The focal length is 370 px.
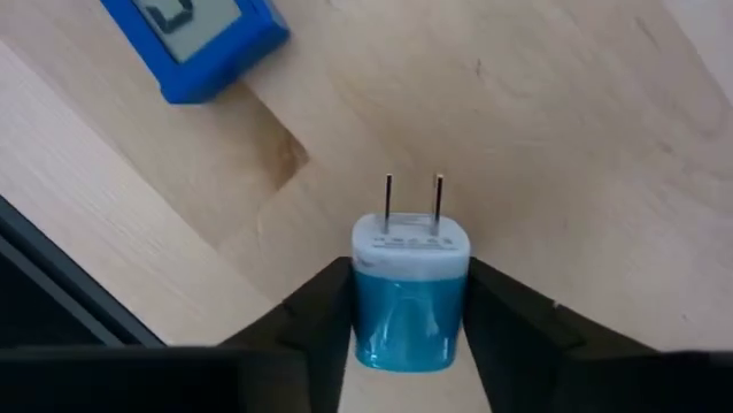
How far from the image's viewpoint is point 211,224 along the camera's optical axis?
0.118 meters

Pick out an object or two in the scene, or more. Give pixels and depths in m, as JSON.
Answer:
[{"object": "light-blue plug block", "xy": [411, 310], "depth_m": 0.087}, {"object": "prongs", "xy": [438, 199], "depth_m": 0.105}, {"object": "small screen", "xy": [195, 35], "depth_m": 0.088}]

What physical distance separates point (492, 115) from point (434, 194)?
1.04 inches

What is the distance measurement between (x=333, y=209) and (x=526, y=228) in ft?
0.185

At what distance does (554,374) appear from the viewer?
6.0cm

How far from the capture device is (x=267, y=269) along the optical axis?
0.120 metres

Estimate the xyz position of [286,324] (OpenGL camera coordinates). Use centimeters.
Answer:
(-1.4, -2.1, -6.5)

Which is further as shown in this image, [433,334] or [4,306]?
[4,306]

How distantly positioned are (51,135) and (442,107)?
120 mm

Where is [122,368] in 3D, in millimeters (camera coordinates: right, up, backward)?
(-23, -15, -35)

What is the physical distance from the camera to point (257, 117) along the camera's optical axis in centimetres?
10.7

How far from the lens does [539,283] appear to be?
0.111 metres

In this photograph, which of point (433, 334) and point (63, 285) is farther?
point (63, 285)

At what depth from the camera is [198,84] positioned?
0.296ft

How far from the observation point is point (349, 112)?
0.339 ft

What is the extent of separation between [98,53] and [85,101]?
15 mm

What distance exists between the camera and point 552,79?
0.313 ft

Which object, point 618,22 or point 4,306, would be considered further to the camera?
point 4,306
